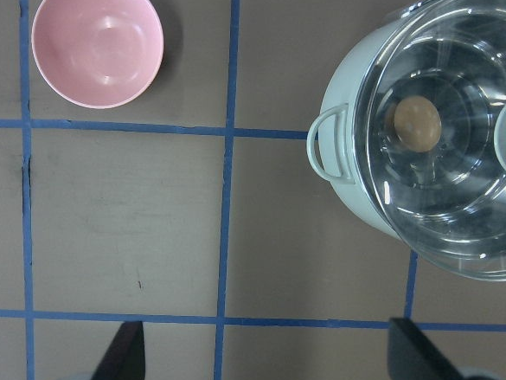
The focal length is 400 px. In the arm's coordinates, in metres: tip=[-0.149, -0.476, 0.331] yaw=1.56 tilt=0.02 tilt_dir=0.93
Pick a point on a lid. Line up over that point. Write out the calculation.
Lid: pixel (432, 100)
Going straight down, the gripper lands at: (237, 200)
Gap right in the image ≈ 0.213 m
Gap up in the image ≈ 0.114 m
Image right, in the arm's axes = (cos(yaw), sin(yaw)) = (cos(1.56), sin(1.56)) = (0.011, 1.000)
Image up, in the arm's axes = (-sin(yaw), cos(yaw)) = (-1.000, 0.011)
Move = gap right × image right + gap up × image up = 0.213 × (0.011, 1.000) + 0.114 × (-1.000, 0.011) = (-0.112, 0.214) m
Target = tip + move = (-0.149, -0.476) + (-0.112, 0.214) = (-0.261, -0.262) m
Distance to move = √((-0.112)² + 0.214²) = 0.242 m
Lined up already (within 0.02 m)? 0.242 ≥ 0.02, so no
